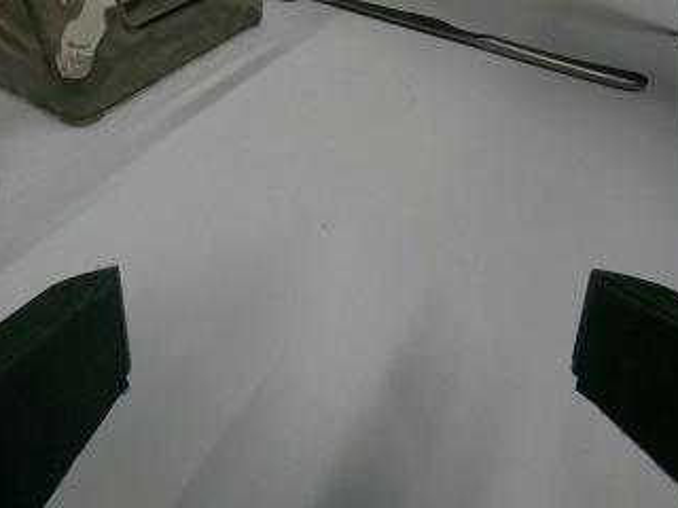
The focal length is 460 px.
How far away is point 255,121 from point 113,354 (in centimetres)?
16.5

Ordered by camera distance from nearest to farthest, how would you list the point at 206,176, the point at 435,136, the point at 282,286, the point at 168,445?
the point at 168,445 → the point at 282,286 → the point at 206,176 → the point at 435,136

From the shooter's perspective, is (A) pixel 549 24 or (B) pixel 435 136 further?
(A) pixel 549 24

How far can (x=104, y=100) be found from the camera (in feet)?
0.650

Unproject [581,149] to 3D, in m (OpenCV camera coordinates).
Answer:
(0.129, -0.056, 0.253)

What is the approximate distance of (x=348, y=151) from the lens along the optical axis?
21.7 centimetres

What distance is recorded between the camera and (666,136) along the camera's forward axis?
277 millimetres

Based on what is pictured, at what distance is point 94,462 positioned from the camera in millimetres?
116

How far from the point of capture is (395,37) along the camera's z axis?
30.1cm

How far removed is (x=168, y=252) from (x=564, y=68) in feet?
0.915

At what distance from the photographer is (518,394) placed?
152 millimetres

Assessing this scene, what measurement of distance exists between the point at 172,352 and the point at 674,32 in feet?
1.514

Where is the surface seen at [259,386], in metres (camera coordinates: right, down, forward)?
(-0.024, 0.040, 0.137)

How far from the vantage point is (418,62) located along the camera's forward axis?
0.285 meters

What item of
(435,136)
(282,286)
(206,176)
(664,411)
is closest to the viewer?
(664,411)

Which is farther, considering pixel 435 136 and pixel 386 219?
pixel 435 136

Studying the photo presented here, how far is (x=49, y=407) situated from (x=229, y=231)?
0.117 m

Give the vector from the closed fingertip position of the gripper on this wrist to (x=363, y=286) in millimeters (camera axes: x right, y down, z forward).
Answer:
(6, 6, 55)

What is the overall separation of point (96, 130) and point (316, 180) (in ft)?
0.332

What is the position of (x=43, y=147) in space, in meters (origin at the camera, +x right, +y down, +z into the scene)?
(-0.125, -0.045, 0.185)

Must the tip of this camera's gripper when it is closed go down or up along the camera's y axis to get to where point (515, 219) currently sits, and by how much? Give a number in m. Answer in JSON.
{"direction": "up", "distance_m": 0.022}

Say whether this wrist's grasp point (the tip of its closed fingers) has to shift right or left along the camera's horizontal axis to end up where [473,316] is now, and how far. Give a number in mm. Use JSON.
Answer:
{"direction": "right", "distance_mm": 45}

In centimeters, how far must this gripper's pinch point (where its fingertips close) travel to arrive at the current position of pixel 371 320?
5.0

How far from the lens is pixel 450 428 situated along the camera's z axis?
140 millimetres

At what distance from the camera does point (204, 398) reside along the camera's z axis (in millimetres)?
132

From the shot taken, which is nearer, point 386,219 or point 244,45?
point 386,219

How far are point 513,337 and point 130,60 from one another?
0.649 ft
